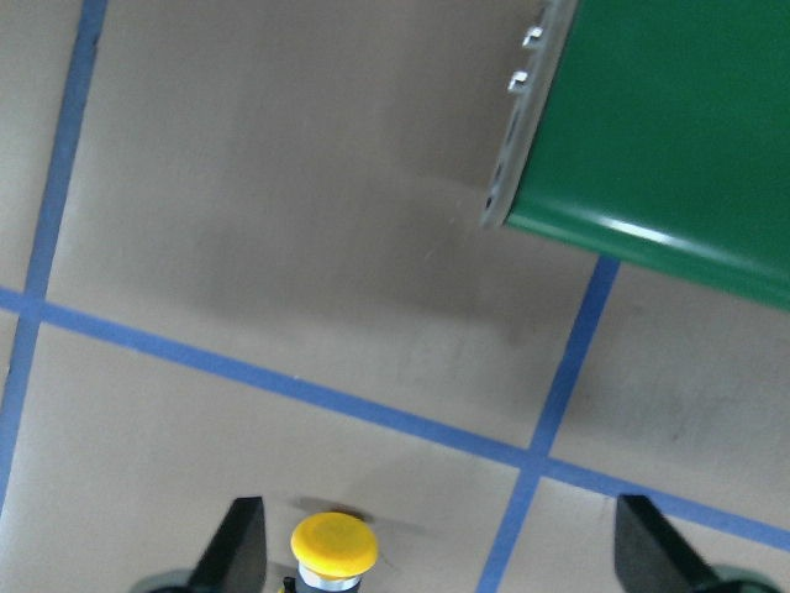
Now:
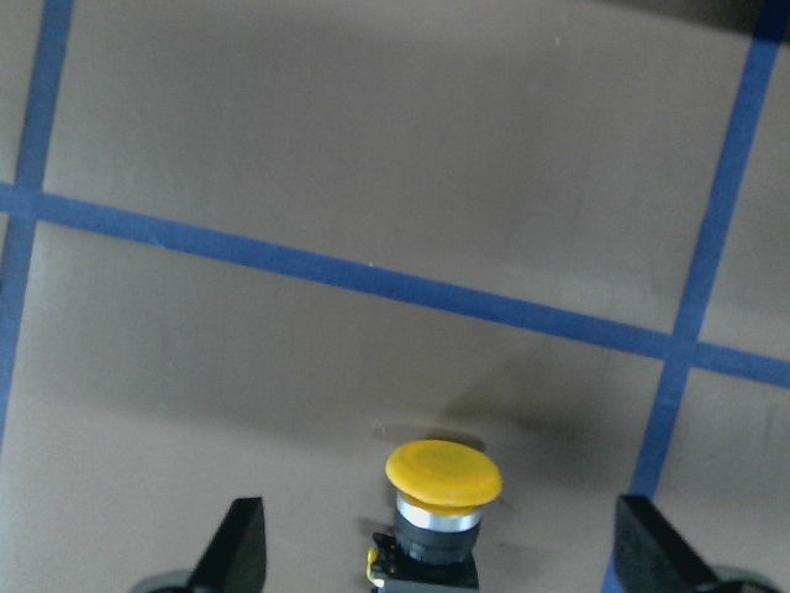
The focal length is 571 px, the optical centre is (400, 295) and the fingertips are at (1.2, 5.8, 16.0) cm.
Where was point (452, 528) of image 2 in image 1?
[337, 588]
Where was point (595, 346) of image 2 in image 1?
[467, 453]
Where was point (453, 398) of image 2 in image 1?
[352, 482]
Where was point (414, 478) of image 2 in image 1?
[308, 551]
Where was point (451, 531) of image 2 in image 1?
[336, 590]
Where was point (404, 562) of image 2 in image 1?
out of view
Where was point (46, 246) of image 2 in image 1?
[45, 344]
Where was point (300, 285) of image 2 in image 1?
[240, 388]
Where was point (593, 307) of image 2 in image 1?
[467, 423]
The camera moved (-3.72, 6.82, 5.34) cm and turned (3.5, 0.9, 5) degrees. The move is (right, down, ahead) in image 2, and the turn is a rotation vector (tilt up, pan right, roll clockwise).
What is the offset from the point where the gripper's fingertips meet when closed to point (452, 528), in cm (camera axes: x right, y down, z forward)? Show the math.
In image 1: (337, 588)
Lens distortion: small
Without the rotation = (337, 588) rotated by (-3.5, -0.9, -5) degrees = (354, 639)
Shift in y = 639 − 528 = 111 px
Pixels from centre = 639 − 295 = 344 px
Depth = (focal length × move down − pixels from centre × move ahead) ÷ shift = (571 × 6.82 − 344 × 5.34) ÷ 111 = (3894.22 − 1836.96) ÷ 111 = 2057.26 ÷ 111 = 18.5 cm
Right of the camera = (x − centre x) × depth ÷ focal length = (452 − 400) × 18.5 ÷ 571 = 1.7 cm
Down from the camera = (y − centre y) × depth ÷ focal length = (528 − 295) × 18.5 ÷ 571 = 7.5 cm
Offset = (right, down, depth) − fingertips = (1.7, 7.5, 18.5) − (1.2, 5.8, 16.0) = (0.5, 1.7, 2.5) cm
Between the fingers? no
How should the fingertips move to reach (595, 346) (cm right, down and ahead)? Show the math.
In image 1: (467, 453)
Lens distortion: small
Without the rotation = (467, 453) rotated by (-3.5, -0.9, -5) degrees = (474, 485)
Shift in y = 485 − 346 = 139 px
Pixels from centre = 485 − 295 = 190 px
Depth = (focal length × move down − pixels from centre × move ahead) ÷ shift = (571 × 6.82 − 190 × 5.34) ÷ 139 = (3894.22 − 1014.6) ÷ 139 = 2879.62 ÷ 139 = 20.7 cm
Right of the camera = (x − centre x) × depth ÷ focal length = (595 − 400) × 20.7 ÷ 571 = 7.1 cm
Down from the camera = (y − centre y) × depth ÷ focal length = (346 − 295) × 20.7 ÷ 571 = 1.8 cm
Offset = (right, down, depth) − fingertips = (7.1, 1.8, 20.7) − (1.2, 5.8, 16.0) = (5.9, -4.0, 4.7) cm
Between the fingers? no
